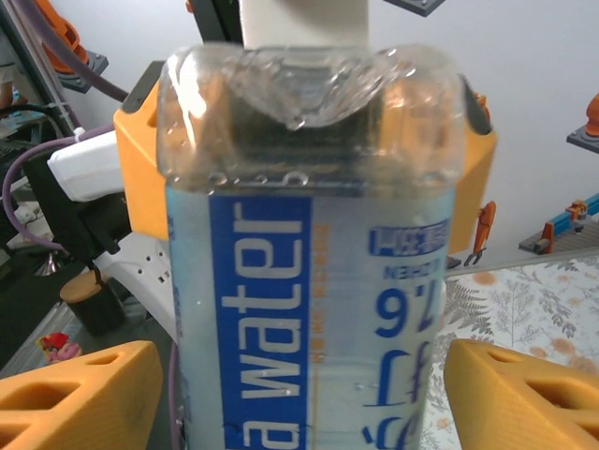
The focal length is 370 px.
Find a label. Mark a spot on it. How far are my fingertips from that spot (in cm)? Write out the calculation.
Where the fingertips would meet: pixel (302, 358), depth ≈ 9.4 cm
Label: pixel (309, 309), depth ≈ 6.3 cm
Forward = object depth − fingertip depth = 6.3 − 9.4 = -3.1 cm
Right of the fingertips ≈ 0.1 cm
Down from the fingertips ≈ -1.9 cm
Straight-line distance = √(forward² + right² + down²) = √((-3.1)² + 0.1² + (-1.9)²) = 3.6 cm
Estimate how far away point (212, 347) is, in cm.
6.6
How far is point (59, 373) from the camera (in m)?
0.073
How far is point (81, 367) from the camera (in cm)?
7.6
